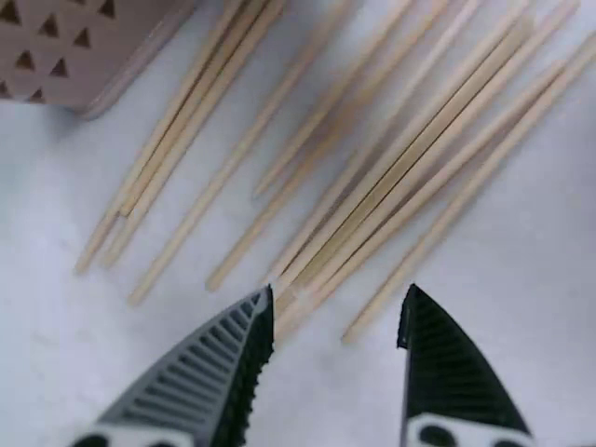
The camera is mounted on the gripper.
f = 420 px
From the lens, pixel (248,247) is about 18.3 cm away.
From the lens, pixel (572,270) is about 15.6 cm away.
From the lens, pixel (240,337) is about 11.0 cm away.
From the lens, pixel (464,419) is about 8.0 cm away.
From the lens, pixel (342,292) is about 17.8 cm away.
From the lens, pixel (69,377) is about 22.0 cm away.
